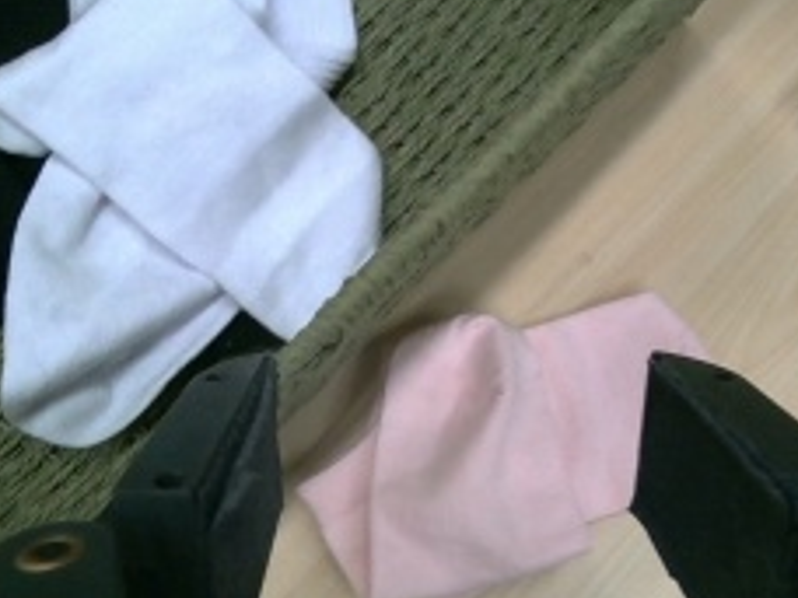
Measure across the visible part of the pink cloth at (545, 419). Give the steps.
Actual size ≈ 16.4 cm
Edge pixels: (324, 530), (696, 344)
Size in pixels = √((696 − 324)² + (530 − 344)²) = 416 px
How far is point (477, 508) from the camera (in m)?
0.26
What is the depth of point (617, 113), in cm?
32.3
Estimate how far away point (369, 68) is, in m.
0.30
